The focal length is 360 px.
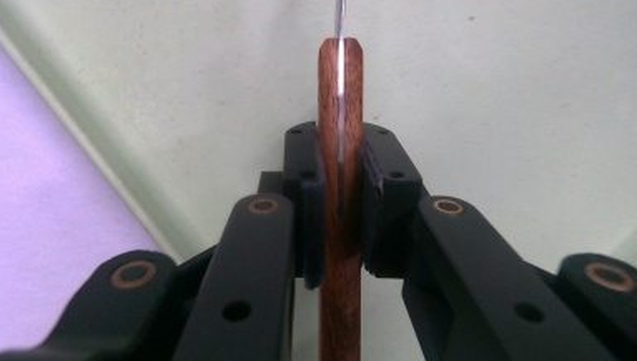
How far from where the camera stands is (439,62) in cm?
13.0

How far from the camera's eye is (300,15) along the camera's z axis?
11.9cm

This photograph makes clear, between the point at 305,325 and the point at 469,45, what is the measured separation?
0.11m

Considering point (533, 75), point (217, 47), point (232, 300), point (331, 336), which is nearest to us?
point (232, 300)

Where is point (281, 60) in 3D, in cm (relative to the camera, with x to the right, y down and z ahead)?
(-1.2, -3.9, 11.8)

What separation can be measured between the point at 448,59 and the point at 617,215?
94 mm

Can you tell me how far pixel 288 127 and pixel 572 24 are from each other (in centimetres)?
11.8

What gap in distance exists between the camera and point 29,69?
0.321 ft

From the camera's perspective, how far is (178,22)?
4.39 inches

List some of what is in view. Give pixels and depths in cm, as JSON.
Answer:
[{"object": "brown handle", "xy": [340, 195], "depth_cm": 9.4}]

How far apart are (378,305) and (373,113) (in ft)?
0.22

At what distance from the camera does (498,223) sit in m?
0.13

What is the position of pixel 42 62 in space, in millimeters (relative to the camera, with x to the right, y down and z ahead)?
(-78, -33, 100)

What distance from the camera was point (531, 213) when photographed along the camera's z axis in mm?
137

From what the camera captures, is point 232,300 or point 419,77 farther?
point 419,77

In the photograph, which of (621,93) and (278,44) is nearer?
(278,44)

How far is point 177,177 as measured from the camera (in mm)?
111

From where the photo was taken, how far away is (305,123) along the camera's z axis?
118 mm
